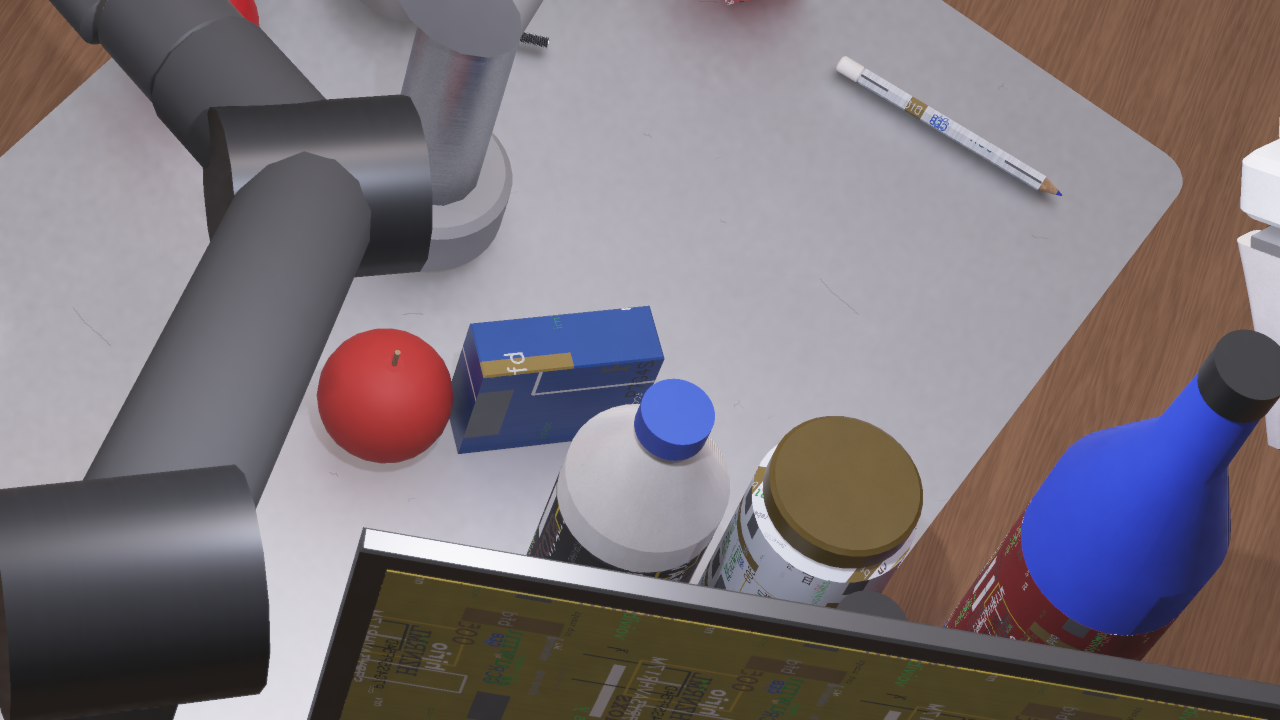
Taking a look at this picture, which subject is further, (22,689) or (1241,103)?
(1241,103)

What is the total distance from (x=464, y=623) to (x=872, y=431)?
1.286 ft

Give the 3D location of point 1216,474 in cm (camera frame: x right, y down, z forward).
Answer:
(22.0, 4.4, 111.1)

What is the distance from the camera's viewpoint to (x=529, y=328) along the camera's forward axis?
1.284m

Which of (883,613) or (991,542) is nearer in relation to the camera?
(883,613)

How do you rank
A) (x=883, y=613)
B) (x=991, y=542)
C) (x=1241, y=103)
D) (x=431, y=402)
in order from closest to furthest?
(x=883, y=613) < (x=431, y=402) < (x=991, y=542) < (x=1241, y=103)

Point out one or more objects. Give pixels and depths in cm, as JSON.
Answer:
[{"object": "jar", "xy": [821, 516], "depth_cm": 119.2}, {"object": "box", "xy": [549, 375], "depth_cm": 127.9}]

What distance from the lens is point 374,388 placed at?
1271 mm

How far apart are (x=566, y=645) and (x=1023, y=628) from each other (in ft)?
1.247

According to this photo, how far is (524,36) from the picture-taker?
4.749 ft

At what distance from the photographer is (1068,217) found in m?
1.471

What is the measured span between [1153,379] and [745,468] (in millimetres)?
221

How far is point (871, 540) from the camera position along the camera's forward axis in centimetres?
119.2

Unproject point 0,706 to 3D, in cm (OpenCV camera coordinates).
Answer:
(-18.2, 9.9, 83.0)

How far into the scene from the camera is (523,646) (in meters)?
0.869

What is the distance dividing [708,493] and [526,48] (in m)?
0.354

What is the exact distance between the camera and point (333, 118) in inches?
41.29

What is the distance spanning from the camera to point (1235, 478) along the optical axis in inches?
55.57
